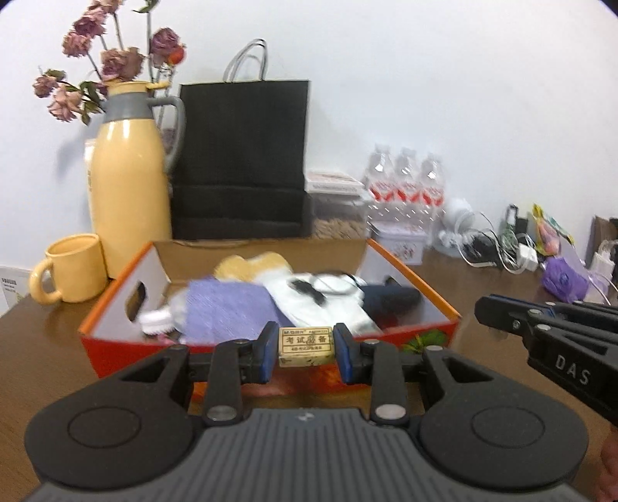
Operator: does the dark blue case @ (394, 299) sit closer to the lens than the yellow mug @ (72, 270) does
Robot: Yes
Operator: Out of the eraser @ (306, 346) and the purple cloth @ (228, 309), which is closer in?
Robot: The eraser
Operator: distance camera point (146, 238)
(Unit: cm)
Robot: ~39.2 centimetres
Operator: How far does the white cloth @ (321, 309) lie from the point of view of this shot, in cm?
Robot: ~24.7 centimetres
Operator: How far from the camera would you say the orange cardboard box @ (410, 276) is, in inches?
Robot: ~12.6 inches
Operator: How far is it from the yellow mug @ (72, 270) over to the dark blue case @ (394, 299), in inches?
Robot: ~16.0 inches
